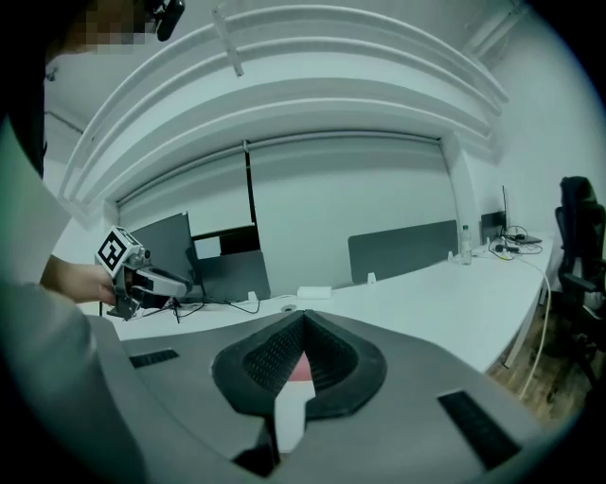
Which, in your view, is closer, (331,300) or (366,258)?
(331,300)

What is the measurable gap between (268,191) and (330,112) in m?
0.679

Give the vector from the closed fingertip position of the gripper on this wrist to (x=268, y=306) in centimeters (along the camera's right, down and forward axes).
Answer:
(-15.5, 24.4, 49.5)

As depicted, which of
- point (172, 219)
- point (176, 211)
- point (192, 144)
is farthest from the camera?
point (176, 211)

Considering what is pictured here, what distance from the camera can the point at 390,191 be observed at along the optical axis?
0.945 m

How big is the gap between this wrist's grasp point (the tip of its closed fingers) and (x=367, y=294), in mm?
572

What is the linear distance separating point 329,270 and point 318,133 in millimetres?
992

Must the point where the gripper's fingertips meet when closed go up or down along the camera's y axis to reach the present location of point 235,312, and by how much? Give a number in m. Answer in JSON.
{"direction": "down", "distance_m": 0.270}

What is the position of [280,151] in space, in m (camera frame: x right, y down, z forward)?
(-0.171, -0.648, 0.927)

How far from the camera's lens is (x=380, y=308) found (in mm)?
444

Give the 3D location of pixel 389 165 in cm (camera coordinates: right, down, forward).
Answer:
(66.2, -58.7, 93.9)

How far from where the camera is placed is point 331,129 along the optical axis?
90.2cm

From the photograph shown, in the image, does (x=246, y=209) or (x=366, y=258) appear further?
(x=246, y=209)

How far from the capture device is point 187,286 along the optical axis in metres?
0.201

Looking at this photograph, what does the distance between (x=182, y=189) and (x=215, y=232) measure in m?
0.510

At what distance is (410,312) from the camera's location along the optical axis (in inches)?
14.59

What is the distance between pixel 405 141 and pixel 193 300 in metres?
1.964

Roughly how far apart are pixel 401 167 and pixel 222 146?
1.393 metres

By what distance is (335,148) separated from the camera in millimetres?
930

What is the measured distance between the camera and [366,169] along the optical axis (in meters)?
0.938

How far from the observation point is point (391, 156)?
937mm

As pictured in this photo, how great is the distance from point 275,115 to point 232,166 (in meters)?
0.474

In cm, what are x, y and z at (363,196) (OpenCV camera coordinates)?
(41.5, -31.9, 94.3)

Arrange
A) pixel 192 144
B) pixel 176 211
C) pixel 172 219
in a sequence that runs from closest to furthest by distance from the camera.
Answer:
pixel 172 219 < pixel 192 144 < pixel 176 211

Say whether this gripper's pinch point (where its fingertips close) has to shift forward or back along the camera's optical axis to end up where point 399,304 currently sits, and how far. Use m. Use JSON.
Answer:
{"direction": "forward", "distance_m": 0.325}

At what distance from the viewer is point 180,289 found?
193 millimetres
